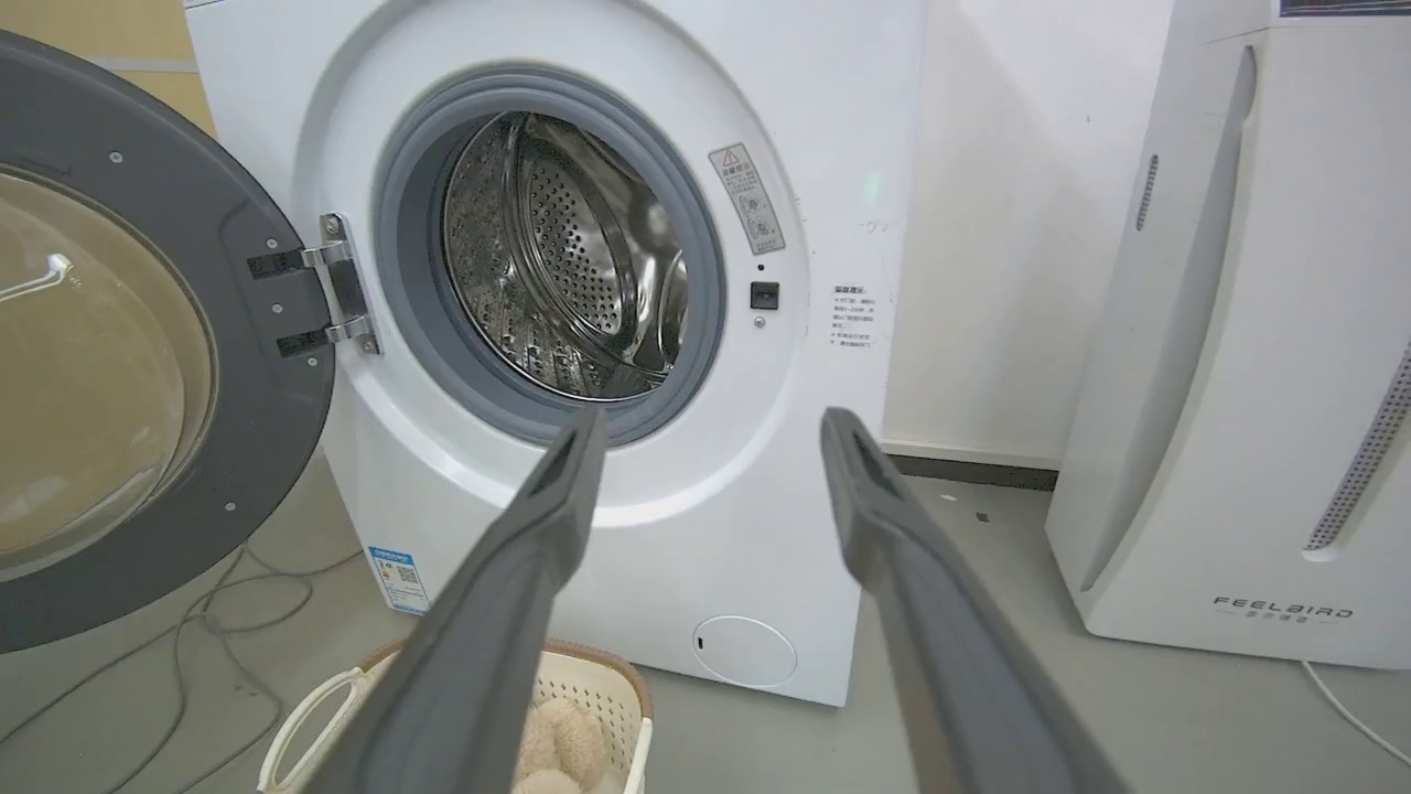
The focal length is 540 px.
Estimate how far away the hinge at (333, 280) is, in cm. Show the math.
Actual size ≈ 11.0 cm
Edge pixels: (319, 226), (350, 340)
Size in pixels = √((350 - 319)² + (340 - 226)²) = 118 px
Depth = focal length × actual size / size in pixels = 540 × 11.0 / 118 = 50.3 cm
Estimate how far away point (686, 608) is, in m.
0.57
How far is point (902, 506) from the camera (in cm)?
8.3
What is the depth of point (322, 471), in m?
1.12
